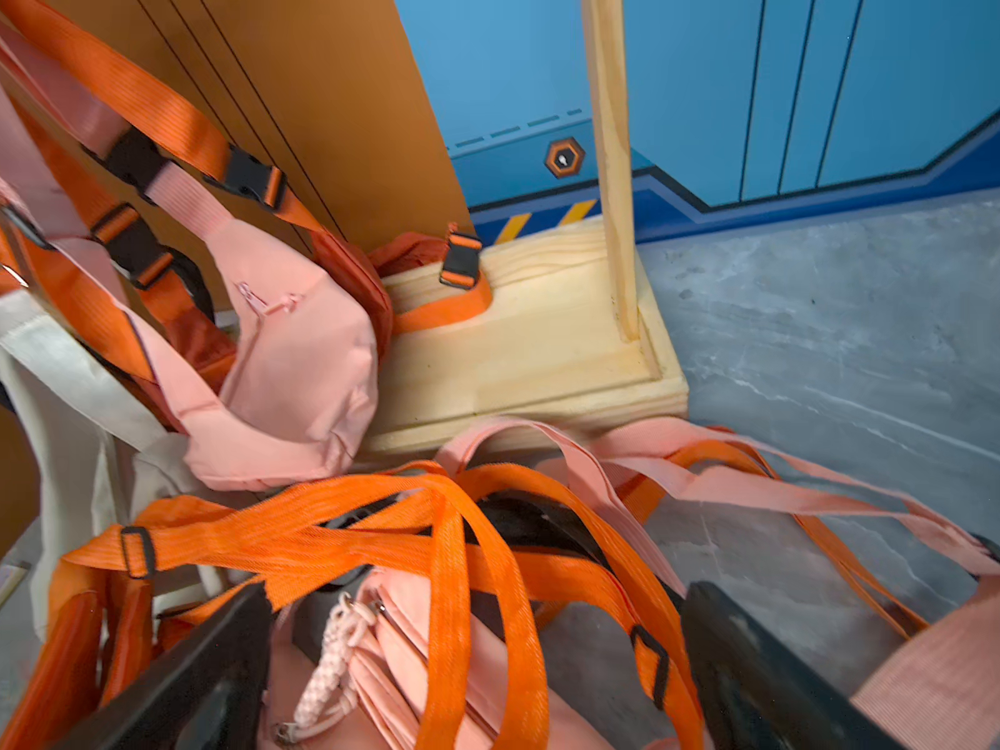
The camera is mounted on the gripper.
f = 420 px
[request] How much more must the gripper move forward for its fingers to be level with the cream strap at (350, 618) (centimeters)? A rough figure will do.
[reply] 11
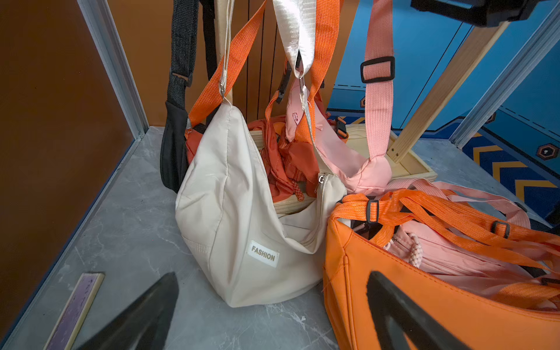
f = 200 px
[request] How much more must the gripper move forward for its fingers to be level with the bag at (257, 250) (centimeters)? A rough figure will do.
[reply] 18
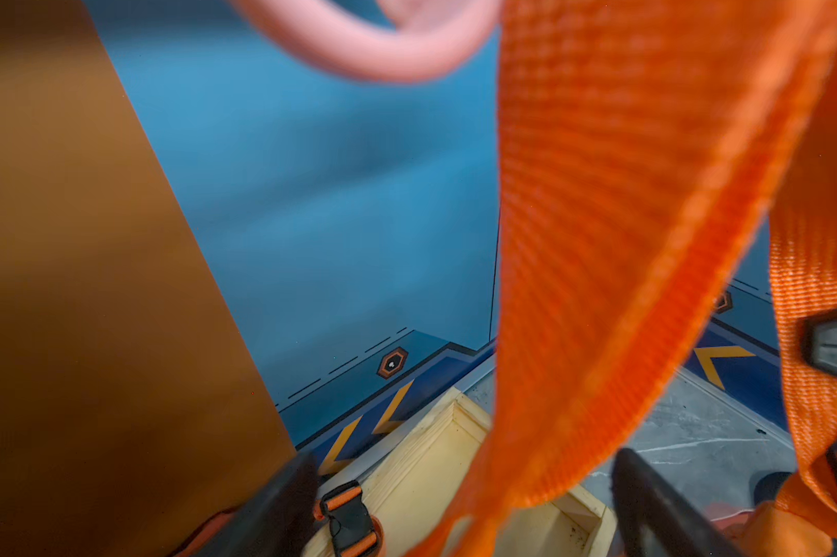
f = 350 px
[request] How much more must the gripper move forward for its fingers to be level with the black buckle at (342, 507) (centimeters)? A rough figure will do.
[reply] 15
